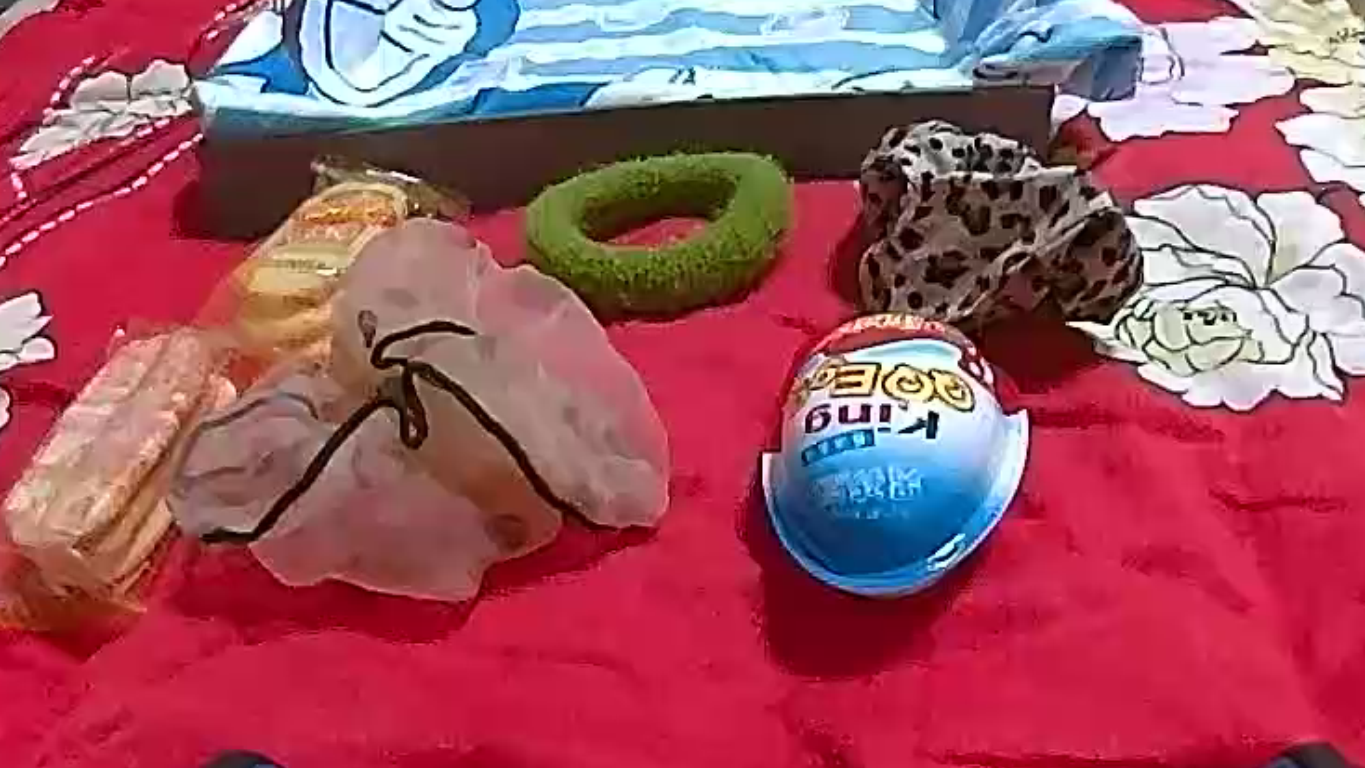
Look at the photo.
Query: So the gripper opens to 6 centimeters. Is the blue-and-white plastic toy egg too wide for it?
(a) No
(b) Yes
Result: (a) No
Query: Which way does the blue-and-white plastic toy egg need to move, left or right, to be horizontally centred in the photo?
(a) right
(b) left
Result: (b) left
